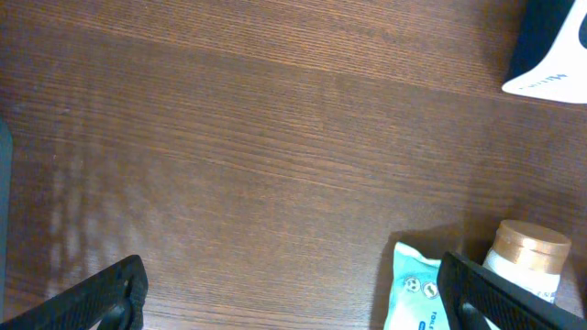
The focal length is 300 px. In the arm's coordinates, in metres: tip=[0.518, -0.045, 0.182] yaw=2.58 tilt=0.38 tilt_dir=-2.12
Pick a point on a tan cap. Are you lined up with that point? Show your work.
Tan cap: at (535, 247)
Spot straight below the gripper: (294, 184)
Error right in the picture: about 0.196 m
Error up in the picture: about -0.042 m
Picture right, in the arm's axes = (cos(yaw), sin(yaw)) = (cos(2.58), sin(2.58)) = (-0.846, 0.533)
Picture up, in the arm's axes = (-sin(yaw), cos(yaw)) = (-0.533, -0.846)
Move = error right * picture right + error up * picture up = 0.196 * (-0.846, 0.533) + (-0.042) * (-0.533, -0.846) = (-0.143, 0.140) m
New position = tip + move = (0.518, -0.045) + (-0.143, 0.140) = (0.375, 0.095) m
Length of the move = sqrt((-0.143)^2 + 0.140^2) = 0.200 m
Lined up (within 0.02 m)? 0.200 >= 0.02, so no
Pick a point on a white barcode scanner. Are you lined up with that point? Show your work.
White barcode scanner: at (547, 74)
Spot straight below the gripper: (294, 184)
Error right in the picture: about 0.192 m
Error up in the picture: about 0.093 m
Picture right, in the arm's axes = (cos(yaw), sin(yaw)) = (cos(2.58), sin(2.58)) = (-0.846, 0.533)
Picture up, in the arm's axes = (-sin(yaw), cos(yaw)) = (-0.533, -0.846)
Move = error right * picture right + error up * picture up = 0.192 * (-0.846, 0.533) + 0.093 * (-0.533, -0.846) = (-0.212, 0.024) m
New position = tip + move = (0.518, -0.045) + (-0.212, 0.024) = (0.306, -0.021) m
Length of the move = sqrt((-0.212)^2 + 0.024^2) = 0.213 m
Lined up (within 0.02 m)? 0.213 >= 0.02, so no
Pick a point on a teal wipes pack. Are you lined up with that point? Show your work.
Teal wipes pack: at (416, 313)
Spot straight below the gripper: (294, 184)
Error right in the picture: about 0.110 m
Error up in the picture: about -0.109 m
Picture right, in the arm's axes = (cos(yaw), sin(yaw)) = (cos(2.58), sin(2.58)) = (-0.846, 0.533)
Picture up, in the arm's axes = (-sin(yaw), cos(yaw)) = (-0.533, -0.846)
Move = error right * picture right + error up * picture up = 0.110 * (-0.846, 0.533) + (-0.109) * (-0.533, -0.846) = (-0.035, 0.151) m
New position = tip + move = (0.518, -0.045) + (-0.035, 0.151) = (0.483, 0.106) m
Length of the move = sqrt((-0.035)^2 + 0.151^2) = 0.155 m
Lined up (within 0.02 m)? 0.155 >= 0.02, so no
